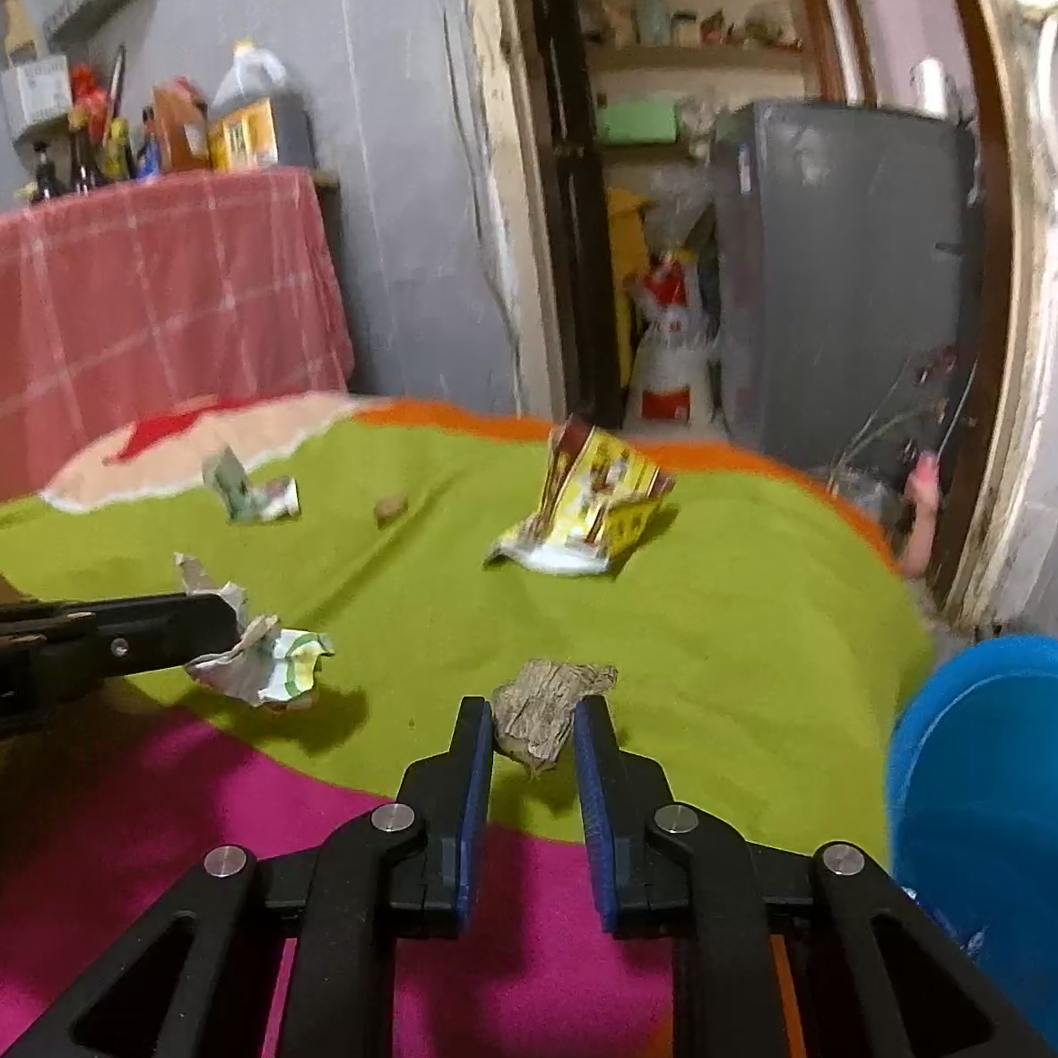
Q: Determine the physical width of the yellow packet.
A: ~1.8 inches.
Q: distance the pink-covered shelf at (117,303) and the yellow packet at (587,509)
A: ~16.2 inches.
Q: Tell me how far into the scene the yellow packet sits, measured from the camera.
A: ~8.8 inches.
Q: What distance is the green cloth from the camera at?
A: ~7.3 inches.
Q: distance from the brown scrap at (544,694) to the green cloth at (709,619)?
A: ~3.3 inches.
